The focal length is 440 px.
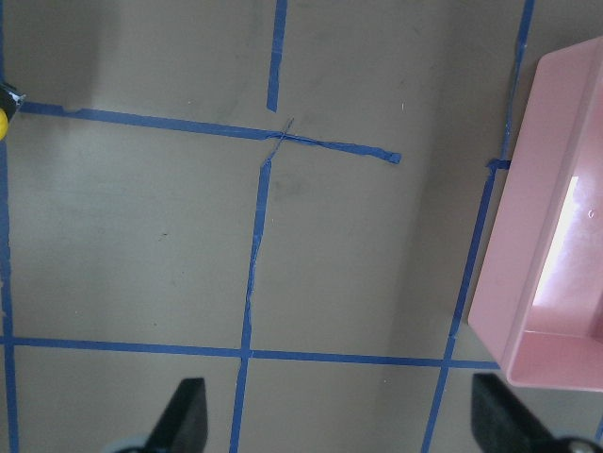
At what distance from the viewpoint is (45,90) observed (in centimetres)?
39.2

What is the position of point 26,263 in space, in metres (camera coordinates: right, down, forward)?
(-0.272, 0.035, 0.430)

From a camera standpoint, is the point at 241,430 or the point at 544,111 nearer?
the point at 544,111

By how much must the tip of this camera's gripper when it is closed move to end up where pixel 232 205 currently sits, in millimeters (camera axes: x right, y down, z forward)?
(-83, -80, 278)

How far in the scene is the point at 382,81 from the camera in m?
0.424

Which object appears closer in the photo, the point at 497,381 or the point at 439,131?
the point at 497,381

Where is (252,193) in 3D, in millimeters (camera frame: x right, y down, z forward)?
(-50, -34, 438)

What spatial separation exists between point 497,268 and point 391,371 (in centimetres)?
17.0

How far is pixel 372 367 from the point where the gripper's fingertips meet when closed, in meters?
0.368

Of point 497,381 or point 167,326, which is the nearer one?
point 497,381

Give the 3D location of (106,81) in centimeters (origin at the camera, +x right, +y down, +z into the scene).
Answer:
(-17.7, -13.2, 39.6)

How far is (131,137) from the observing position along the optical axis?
16.17 inches

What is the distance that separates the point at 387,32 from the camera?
0.412m

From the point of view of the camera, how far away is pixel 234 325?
47.3 centimetres

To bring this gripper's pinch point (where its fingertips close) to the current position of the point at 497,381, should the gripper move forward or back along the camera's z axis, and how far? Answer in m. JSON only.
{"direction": "back", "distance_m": 0.022}

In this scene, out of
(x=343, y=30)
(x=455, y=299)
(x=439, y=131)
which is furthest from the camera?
(x=455, y=299)

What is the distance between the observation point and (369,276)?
18.75 inches

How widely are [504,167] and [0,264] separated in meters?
0.520

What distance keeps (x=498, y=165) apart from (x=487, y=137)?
33mm

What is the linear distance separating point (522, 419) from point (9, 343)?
49.7 centimetres

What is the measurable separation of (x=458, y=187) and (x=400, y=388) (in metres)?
0.244

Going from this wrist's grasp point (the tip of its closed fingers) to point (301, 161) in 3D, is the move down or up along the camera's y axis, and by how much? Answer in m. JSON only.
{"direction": "up", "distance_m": 0.123}

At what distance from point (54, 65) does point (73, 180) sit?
0.339 feet

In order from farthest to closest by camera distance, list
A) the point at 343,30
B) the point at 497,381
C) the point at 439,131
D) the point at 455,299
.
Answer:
the point at 455,299 > the point at 439,131 > the point at 343,30 > the point at 497,381

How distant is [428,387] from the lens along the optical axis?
0.522m

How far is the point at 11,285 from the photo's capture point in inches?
17.09

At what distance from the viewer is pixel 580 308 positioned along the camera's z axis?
1.692 feet
